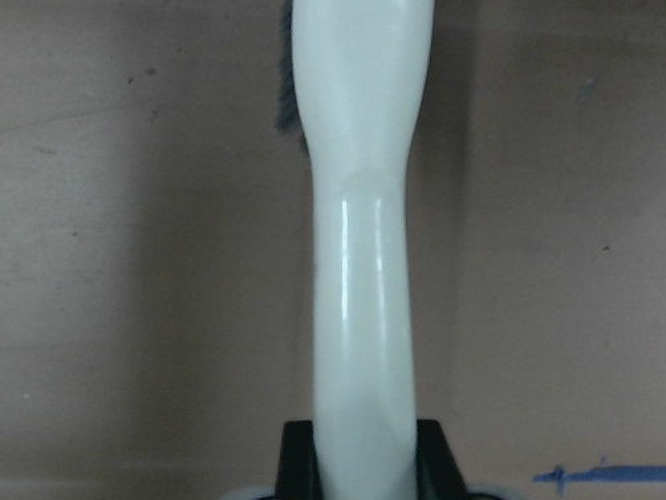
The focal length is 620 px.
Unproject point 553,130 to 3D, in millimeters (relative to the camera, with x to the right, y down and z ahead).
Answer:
(112, -60, 312)

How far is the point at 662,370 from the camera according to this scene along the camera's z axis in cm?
34.8

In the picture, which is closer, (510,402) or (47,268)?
(47,268)

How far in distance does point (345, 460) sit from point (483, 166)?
20.8 centimetres

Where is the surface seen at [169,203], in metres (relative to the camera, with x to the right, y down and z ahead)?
(-0.080, -0.023, 0.298)

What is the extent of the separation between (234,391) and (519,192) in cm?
18.0

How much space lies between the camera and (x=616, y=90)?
311mm

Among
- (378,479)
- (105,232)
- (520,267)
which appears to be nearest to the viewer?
(378,479)

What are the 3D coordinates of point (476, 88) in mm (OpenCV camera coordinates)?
(71, -80, 303)

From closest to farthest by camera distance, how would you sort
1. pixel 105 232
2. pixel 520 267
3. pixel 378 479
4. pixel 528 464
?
pixel 378 479, pixel 105 232, pixel 520 267, pixel 528 464

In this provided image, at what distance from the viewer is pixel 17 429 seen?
31.4cm

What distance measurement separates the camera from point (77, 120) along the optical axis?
28.6cm

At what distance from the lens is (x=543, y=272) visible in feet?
1.075

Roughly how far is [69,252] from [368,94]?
0.206m

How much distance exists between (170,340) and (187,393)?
0.099 feet

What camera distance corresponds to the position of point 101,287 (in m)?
0.303

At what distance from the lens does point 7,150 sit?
0.935 ft

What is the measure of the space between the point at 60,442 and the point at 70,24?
208mm

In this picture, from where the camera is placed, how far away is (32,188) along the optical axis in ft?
0.951

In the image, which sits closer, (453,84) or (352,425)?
(352,425)

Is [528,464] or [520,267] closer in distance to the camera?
[520,267]

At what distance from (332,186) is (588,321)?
0.239m

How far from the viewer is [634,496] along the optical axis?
363 mm
